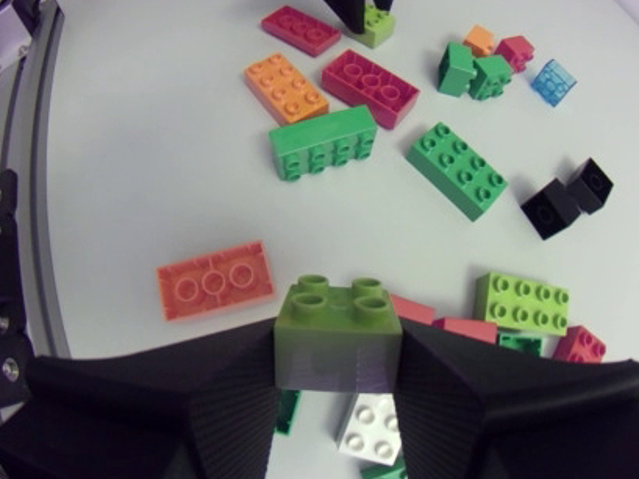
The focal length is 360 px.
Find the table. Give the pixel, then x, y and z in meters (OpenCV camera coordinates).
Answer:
[139,219], at (-0.120, -0.013, 0.216)

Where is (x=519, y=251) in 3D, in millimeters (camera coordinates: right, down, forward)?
(135, 9, 214)

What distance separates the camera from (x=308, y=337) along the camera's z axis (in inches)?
3.35

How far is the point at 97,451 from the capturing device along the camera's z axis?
0.112 ft

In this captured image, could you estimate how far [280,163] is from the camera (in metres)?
0.20

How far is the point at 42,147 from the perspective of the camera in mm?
228

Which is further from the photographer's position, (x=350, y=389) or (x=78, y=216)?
(x=78, y=216)

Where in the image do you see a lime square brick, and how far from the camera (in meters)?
(336, 325), 0.086 meters

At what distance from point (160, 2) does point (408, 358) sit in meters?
0.40

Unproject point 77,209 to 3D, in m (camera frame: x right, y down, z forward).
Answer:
(-0.178, -0.020, 0.217)

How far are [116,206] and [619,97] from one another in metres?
0.50

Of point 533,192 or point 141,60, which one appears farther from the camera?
point 141,60

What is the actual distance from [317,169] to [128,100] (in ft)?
0.57

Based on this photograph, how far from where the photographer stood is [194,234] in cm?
21.3

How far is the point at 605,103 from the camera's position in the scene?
0.875 ft

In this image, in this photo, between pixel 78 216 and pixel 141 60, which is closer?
pixel 78 216

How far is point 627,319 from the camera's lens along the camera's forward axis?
199mm

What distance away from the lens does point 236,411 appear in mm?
62

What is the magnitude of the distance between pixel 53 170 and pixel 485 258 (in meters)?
0.33
